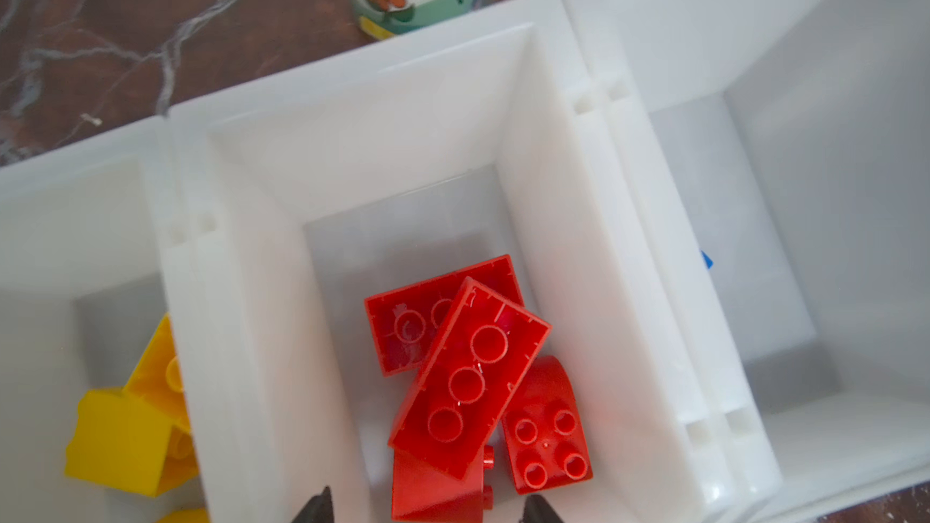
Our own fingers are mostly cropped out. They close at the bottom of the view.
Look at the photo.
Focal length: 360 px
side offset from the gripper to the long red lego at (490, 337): Right: 2.4 cm
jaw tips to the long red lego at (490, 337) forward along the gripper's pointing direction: 5.1 cm
